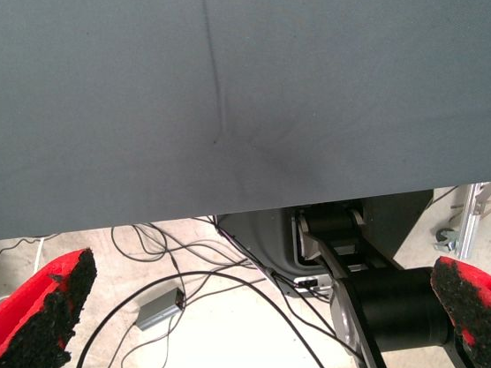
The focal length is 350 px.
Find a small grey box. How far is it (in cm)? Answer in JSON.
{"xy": [162, 308], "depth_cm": 166.7}
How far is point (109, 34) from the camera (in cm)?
24.1
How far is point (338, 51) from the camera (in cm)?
25.2
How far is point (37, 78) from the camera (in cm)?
25.3
